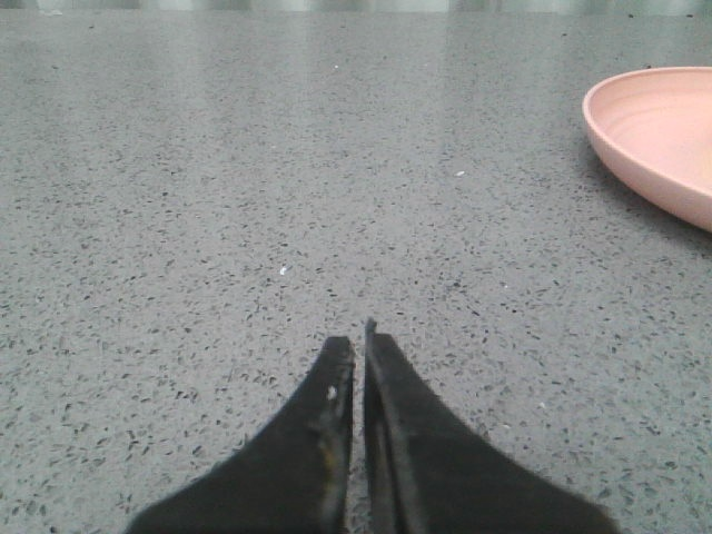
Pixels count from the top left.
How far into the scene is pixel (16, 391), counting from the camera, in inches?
Approx. 6.8 in.
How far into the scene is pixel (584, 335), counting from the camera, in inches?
Approx. 7.6 in.
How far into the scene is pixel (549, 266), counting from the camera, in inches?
Approx. 8.8 in.
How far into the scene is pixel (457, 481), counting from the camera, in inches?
Approx. 2.4 in.
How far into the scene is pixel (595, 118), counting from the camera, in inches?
Approx. 11.9 in.
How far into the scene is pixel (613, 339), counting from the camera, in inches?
Approx. 7.5 in.
